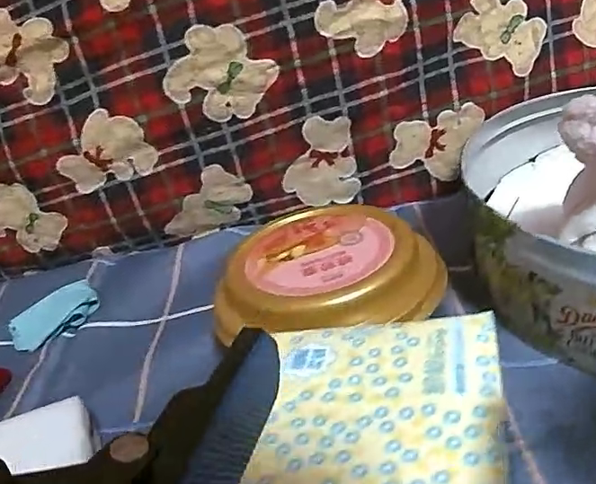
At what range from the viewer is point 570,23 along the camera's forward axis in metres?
0.36

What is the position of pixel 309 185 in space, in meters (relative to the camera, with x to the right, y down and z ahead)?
(0.009, -0.042, 0.417)

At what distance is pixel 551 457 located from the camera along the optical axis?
193mm

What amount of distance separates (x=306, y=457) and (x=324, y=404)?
23 millimetres

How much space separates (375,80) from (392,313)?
7.60 inches

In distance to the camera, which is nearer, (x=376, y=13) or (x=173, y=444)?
(x=173, y=444)

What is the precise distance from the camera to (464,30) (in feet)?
1.17

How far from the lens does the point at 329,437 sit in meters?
0.17

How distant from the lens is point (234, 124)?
381 mm

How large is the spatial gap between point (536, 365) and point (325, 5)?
0.839ft

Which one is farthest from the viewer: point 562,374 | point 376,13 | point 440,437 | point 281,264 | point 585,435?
point 376,13

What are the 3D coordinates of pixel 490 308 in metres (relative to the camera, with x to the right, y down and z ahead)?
(0.102, 0.037, 0.283)

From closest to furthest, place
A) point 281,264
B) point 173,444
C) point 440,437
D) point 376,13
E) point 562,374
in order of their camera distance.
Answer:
point 173,444, point 440,437, point 562,374, point 281,264, point 376,13

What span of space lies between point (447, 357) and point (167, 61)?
272 mm

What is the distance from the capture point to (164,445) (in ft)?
0.28

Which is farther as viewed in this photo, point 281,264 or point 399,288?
point 281,264

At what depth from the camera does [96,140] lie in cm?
37.7

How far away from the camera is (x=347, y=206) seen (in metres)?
0.31

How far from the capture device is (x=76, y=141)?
37.6cm

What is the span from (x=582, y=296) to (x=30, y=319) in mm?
348

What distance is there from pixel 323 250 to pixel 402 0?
0.603ft

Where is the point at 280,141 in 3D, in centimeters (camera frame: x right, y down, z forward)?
(-1.4, -7.1, 39.1)

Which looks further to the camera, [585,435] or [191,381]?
[191,381]
